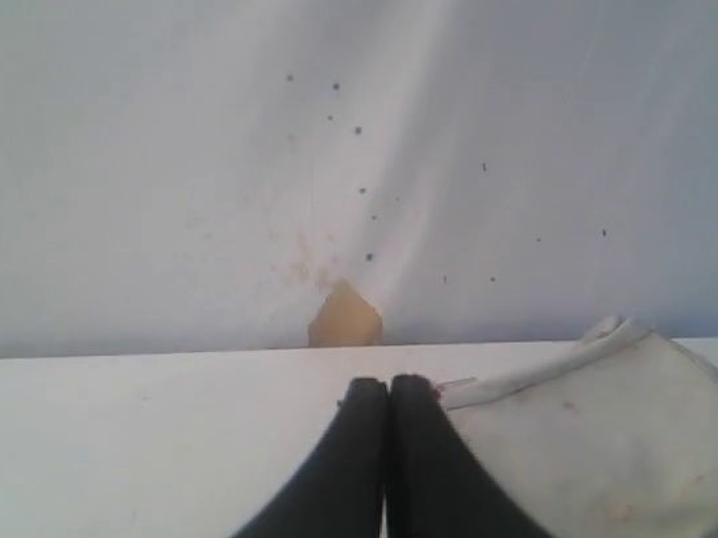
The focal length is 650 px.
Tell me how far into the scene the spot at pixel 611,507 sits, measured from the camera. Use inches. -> Its depth is about 23.4 in.
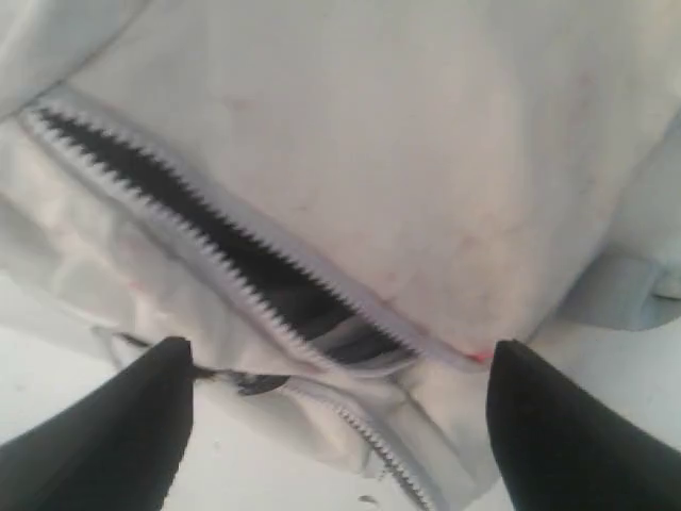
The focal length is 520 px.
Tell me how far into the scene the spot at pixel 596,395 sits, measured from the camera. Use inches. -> Its depth is about 11.8 in.
